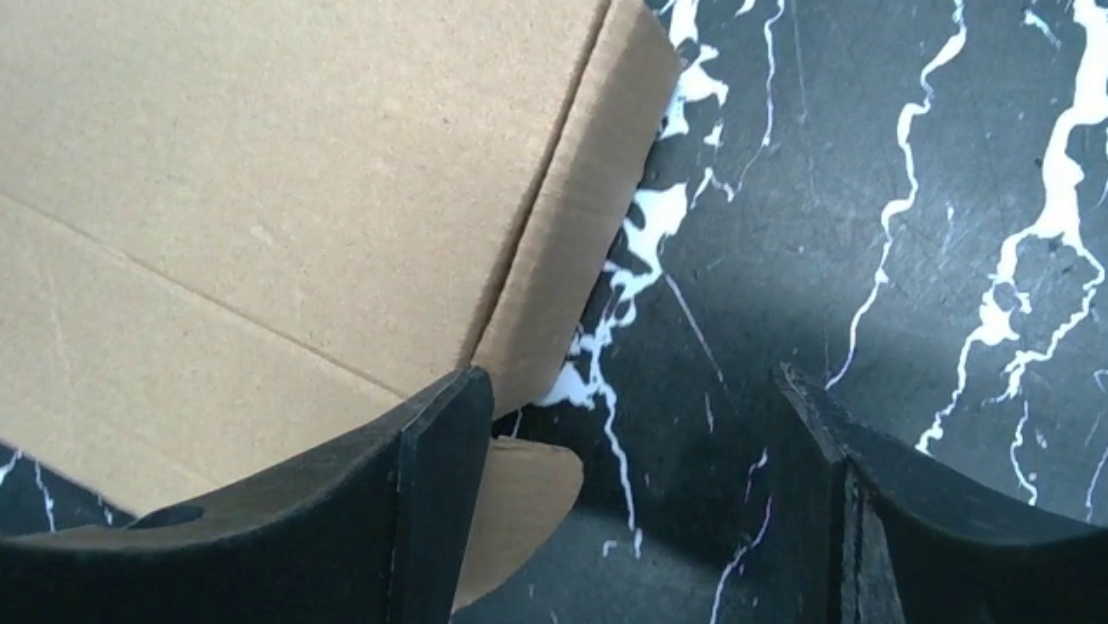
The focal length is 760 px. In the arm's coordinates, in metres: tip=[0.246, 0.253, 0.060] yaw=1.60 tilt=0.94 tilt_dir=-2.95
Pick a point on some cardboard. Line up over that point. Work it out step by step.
Cardboard: at (293, 107)
Going straight down, the gripper lands at: (667, 371)
Gap right in the picture ≈ -0.066 m
Gap up in the picture ≈ 0.057 m
Picture right, in the arm's axes = (cos(yaw), sin(yaw)) = (cos(1.60), sin(1.60)) = (-0.029, 1.000)
Picture up, in the arm's axes = (-sin(yaw), cos(yaw)) = (-1.000, -0.029)
Move = gap right · picture right + gap up · picture up = -0.066 · (-0.029, 1.000) + 0.057 · (-1.000, -0.029) = (-0.055, -0.068) m
New position = tip + move = (0.246, 0.253) + (-0.055, -0.068) = (0.191, 0.185) m
Length of the move = √((-0.055)² + (-0.068)²) = 0.087 m
Lined up before moving (within 0.02 m)? 0.087 ≥ 0.02, so no
